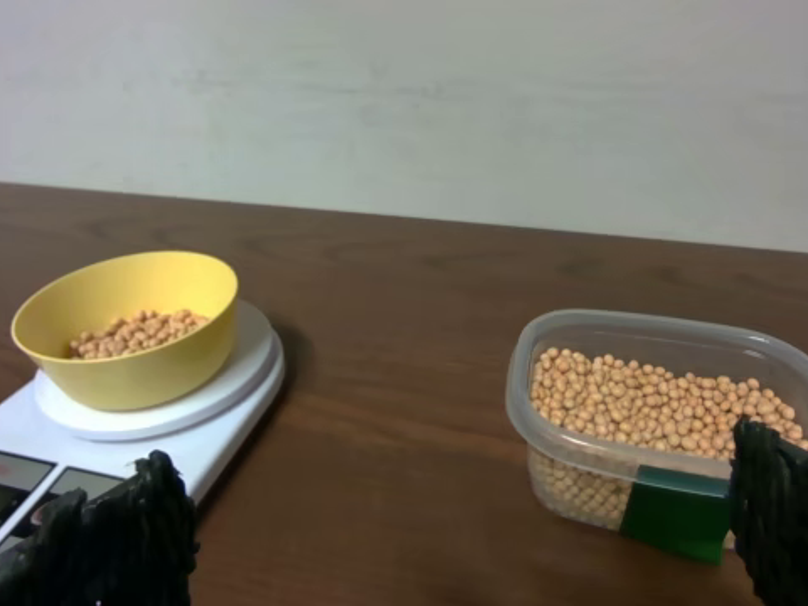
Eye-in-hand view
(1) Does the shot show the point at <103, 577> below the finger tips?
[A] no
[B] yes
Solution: B
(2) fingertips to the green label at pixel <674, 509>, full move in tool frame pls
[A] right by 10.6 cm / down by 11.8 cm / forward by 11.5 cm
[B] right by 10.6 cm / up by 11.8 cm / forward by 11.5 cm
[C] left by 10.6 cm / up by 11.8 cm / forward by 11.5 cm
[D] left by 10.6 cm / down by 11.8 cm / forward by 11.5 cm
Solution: A
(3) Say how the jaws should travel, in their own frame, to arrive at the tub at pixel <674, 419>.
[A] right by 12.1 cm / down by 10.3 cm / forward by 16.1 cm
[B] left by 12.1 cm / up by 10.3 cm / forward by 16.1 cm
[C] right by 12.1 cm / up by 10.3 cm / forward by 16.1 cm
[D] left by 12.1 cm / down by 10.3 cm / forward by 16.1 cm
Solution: A
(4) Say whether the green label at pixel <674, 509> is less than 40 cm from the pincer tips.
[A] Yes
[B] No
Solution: A
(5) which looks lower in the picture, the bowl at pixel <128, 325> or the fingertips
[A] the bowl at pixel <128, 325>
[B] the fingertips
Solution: B
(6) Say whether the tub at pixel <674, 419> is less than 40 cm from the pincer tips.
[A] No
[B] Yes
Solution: B
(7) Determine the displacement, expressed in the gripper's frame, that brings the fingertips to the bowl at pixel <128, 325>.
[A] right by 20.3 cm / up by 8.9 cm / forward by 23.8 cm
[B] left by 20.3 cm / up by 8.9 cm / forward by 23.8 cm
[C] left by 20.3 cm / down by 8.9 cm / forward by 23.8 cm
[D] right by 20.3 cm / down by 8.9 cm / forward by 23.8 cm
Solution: C
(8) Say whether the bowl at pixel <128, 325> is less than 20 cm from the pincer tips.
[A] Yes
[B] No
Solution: B
